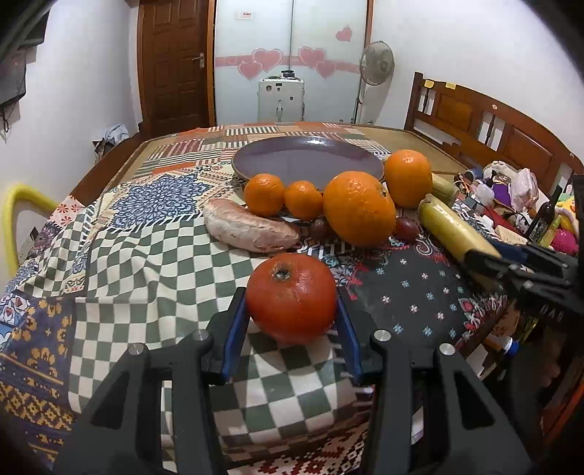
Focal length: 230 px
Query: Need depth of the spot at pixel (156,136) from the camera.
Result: Close to 216.8 centimeters.
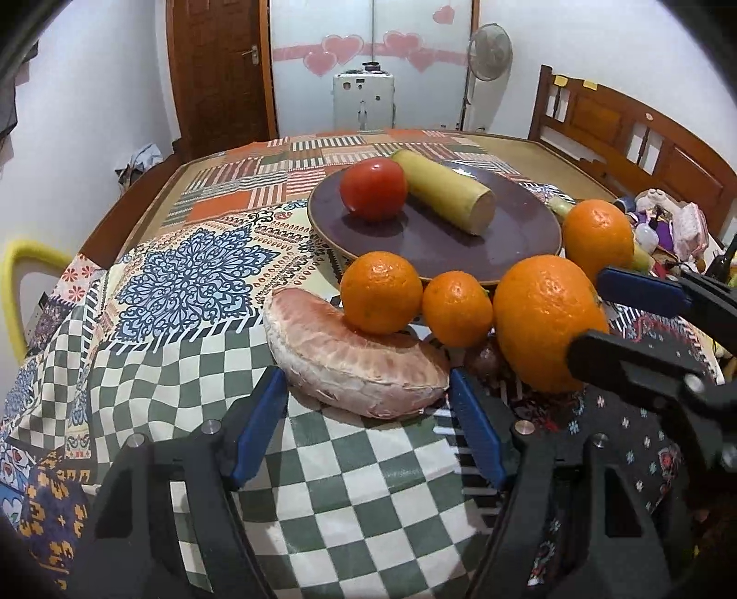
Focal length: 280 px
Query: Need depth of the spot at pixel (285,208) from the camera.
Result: Close to 24.1 centimeters.
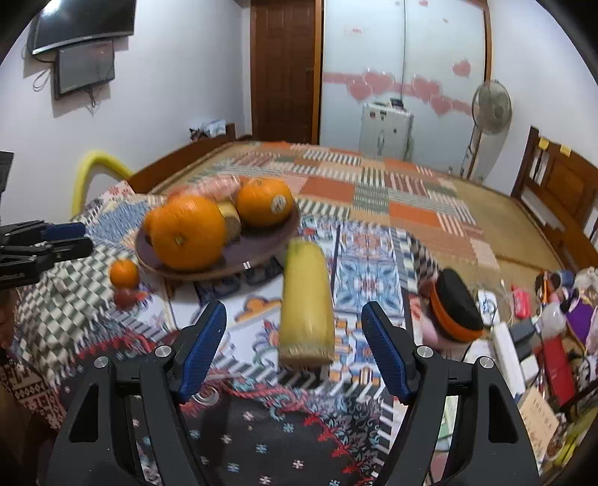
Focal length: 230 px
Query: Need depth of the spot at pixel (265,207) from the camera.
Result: Close to 22.9 centimeters.
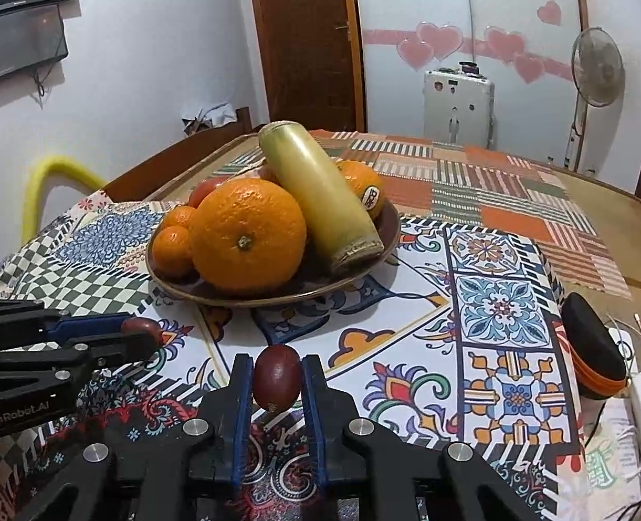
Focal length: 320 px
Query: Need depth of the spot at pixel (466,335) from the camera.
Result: Close to 17.5 centimeters.
